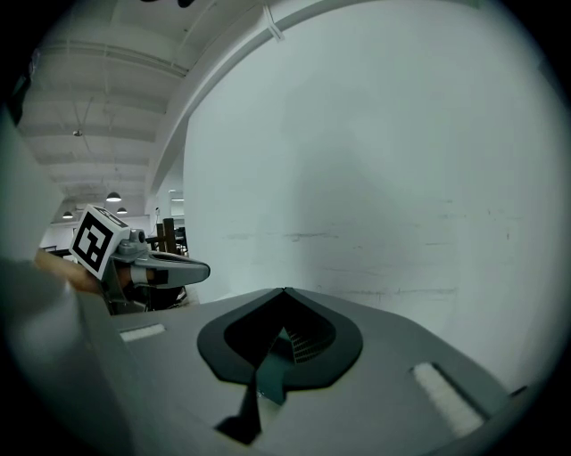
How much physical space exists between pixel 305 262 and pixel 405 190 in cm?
30.2

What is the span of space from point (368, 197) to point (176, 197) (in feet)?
18.04

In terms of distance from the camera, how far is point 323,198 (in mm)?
327

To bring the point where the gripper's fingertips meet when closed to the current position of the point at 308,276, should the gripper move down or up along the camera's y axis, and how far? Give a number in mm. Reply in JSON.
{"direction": "down", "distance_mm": 95}

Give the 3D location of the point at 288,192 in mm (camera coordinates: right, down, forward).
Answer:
(6, -91, 380)

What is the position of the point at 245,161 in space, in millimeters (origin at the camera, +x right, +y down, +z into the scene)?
(-151, -235, 464)

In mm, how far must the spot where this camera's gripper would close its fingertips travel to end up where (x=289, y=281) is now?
322

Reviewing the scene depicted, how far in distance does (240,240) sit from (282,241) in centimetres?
19.9

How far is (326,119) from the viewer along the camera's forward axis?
0.30 meters

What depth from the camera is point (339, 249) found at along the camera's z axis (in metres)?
0.32

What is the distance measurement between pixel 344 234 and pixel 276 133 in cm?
37.0

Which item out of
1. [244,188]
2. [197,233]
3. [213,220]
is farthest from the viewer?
[197,233]

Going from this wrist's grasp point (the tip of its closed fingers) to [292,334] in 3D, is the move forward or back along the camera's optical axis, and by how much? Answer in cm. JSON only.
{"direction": "back", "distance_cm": 2.2}

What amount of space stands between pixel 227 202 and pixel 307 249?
39.4cm

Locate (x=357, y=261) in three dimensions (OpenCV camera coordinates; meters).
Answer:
(0.169, 0.088, 0.294)

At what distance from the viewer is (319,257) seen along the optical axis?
0.34 meters

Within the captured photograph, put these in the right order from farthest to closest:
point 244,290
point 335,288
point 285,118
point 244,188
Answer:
point 244,290 > point 244,188 > point 285,118 > point 335,288

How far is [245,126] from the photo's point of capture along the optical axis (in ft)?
1.49

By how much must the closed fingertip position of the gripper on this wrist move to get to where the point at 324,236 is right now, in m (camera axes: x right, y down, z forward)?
(0.103, -0.023, 0.228)

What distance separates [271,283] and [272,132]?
510mm

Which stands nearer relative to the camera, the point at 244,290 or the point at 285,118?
the point at 285,118

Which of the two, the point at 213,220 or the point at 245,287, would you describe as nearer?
the point at 245,287

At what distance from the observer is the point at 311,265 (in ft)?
1.18

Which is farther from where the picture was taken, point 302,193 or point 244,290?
point 244,290

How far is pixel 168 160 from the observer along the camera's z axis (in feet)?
4.84

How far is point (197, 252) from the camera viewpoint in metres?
0.78

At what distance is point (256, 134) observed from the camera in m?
0.43
